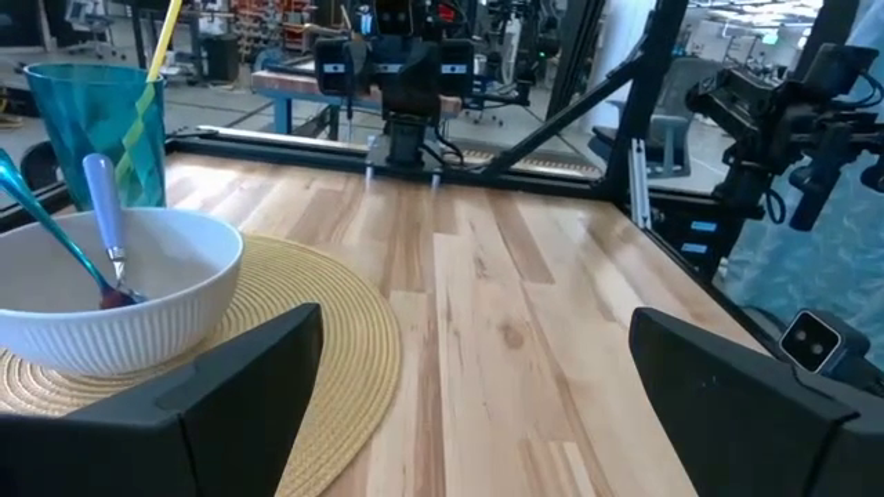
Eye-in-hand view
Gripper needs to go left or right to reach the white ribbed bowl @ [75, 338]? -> Left, that's it.
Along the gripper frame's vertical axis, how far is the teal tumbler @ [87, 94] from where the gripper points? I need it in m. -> The up/down move of the end effector in its own frame that lines it up with the teal tumbler @ [87, 94] is 0.053 m up.
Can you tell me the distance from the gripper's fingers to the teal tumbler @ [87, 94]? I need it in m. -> My estimate: 0.413 m.
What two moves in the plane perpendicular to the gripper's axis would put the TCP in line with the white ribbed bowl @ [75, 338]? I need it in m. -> The gripper should go 0.214 m to the left and 0.072 m down.
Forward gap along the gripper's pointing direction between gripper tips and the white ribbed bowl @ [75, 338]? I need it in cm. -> Around 11.5 cm to go.
